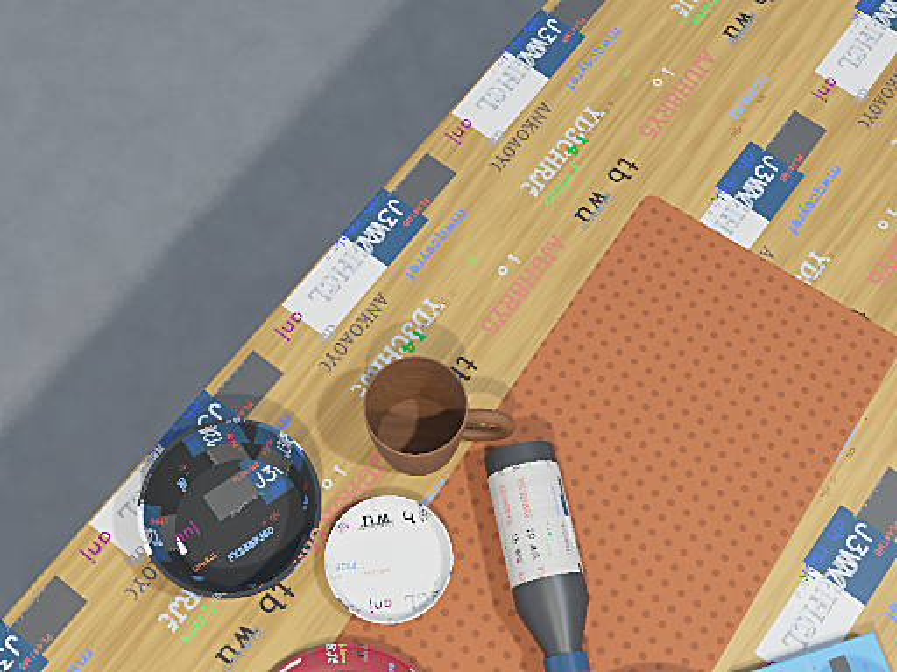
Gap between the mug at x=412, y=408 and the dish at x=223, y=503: 44 mm
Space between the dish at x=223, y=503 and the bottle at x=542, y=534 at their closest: 117 mm
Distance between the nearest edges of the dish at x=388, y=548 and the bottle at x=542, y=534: 34 mm
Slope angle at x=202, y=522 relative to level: 0 degrees
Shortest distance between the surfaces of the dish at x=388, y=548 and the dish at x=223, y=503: 11 mm
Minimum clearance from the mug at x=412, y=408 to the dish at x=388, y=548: 18 mm
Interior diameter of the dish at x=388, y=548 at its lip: 86 mm
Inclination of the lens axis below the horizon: 69 degrees
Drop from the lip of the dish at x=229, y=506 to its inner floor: 47 mm
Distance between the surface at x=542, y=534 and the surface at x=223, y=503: 230 mm
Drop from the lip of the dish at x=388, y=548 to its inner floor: 14 mm
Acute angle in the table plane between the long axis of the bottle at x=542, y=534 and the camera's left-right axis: 79 degrees
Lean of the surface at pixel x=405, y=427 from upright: 90 degrees
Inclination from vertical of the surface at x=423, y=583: 90 degrees
